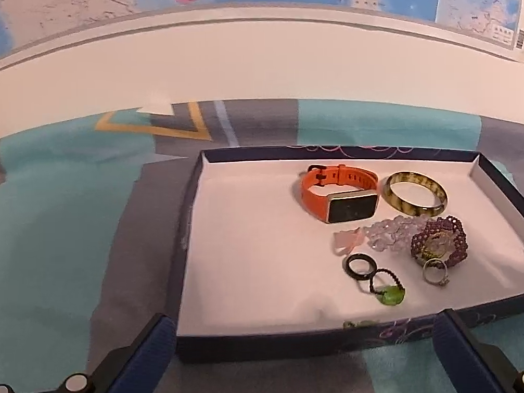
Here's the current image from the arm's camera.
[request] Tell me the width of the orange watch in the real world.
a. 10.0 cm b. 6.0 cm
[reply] b
